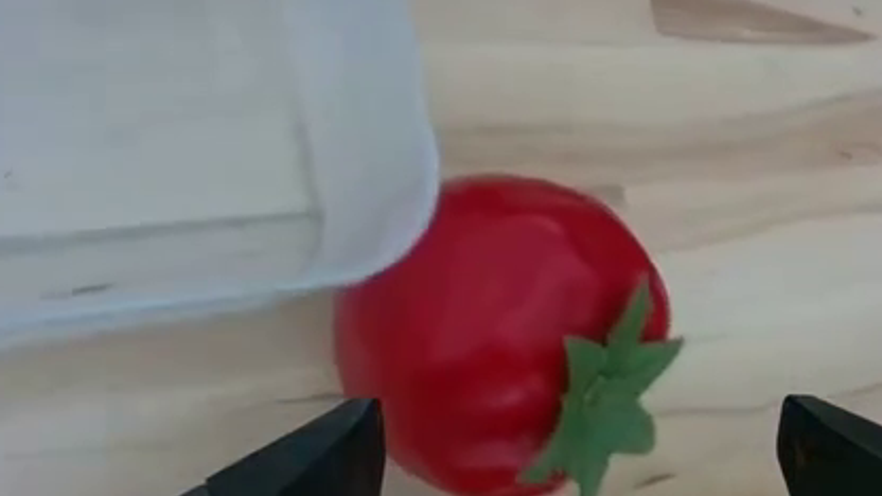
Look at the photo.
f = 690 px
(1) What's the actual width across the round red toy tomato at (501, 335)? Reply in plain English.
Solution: Best guess: 2.5 in.
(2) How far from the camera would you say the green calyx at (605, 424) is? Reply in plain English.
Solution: Maybe 5.0 in.
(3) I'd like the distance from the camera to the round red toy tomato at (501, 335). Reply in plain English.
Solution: Roughly 4.9 in.
